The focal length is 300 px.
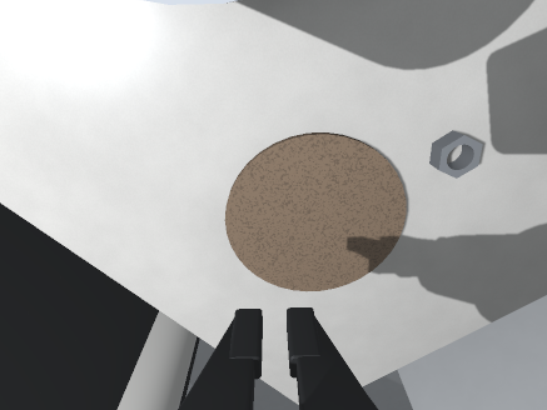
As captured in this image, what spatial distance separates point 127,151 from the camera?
0.498ft

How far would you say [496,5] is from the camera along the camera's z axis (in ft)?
0.408

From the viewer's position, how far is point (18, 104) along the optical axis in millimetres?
141

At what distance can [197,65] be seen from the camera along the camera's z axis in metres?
0.134

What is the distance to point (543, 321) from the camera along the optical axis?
450 millimetres

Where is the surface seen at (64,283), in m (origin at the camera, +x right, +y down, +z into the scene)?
(-0.267, 0.100, 0.386)

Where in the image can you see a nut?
(462, 160)

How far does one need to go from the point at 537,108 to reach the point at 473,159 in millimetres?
40

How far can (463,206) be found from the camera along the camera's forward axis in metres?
0.169

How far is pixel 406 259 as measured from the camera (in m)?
0.185

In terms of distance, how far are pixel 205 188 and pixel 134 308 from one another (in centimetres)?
36.4

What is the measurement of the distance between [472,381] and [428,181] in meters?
0.470

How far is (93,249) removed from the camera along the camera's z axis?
7.05 inches

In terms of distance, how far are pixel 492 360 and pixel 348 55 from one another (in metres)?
0.544

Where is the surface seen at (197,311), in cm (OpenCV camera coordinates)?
(-5.2, 7.2, 20.4)

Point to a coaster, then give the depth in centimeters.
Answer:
[314,211], 16.4 centimeters
